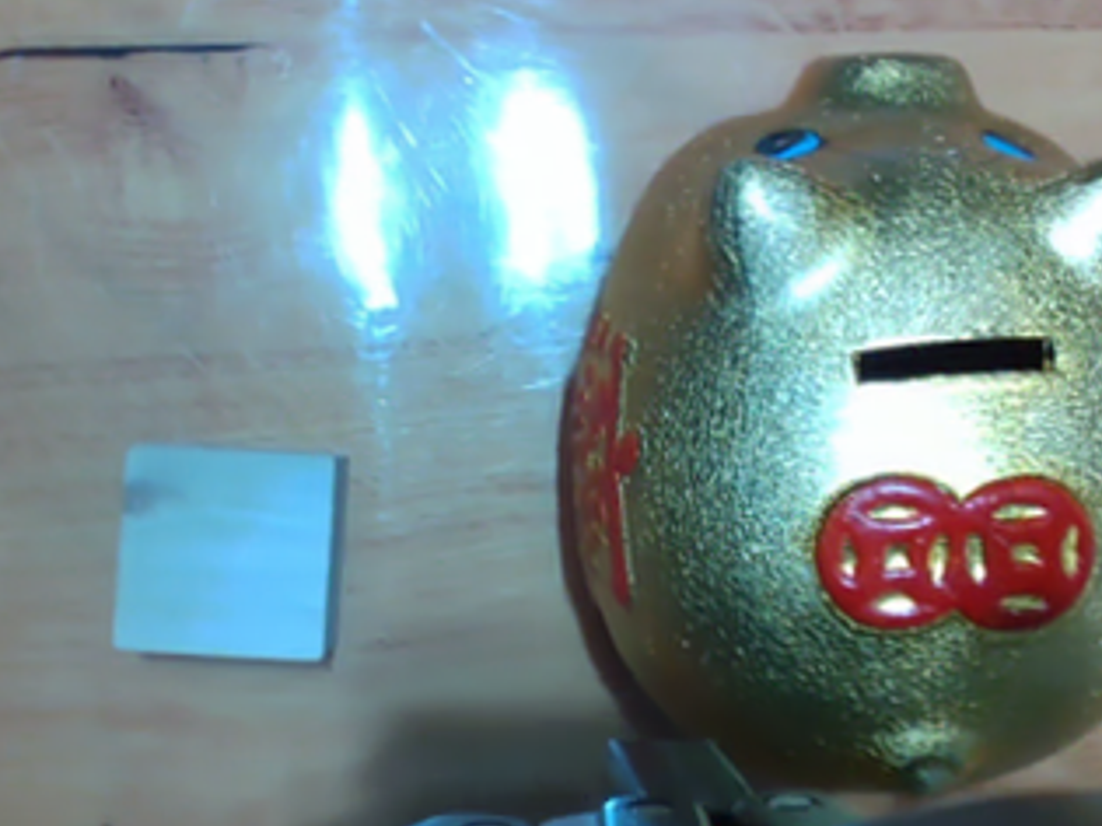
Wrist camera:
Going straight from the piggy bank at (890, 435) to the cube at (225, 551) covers 15.6 cm.
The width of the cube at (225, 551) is 5.2 cm.
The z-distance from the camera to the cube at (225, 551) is 37.5 cm.
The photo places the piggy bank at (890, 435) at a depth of 29.8 cm.
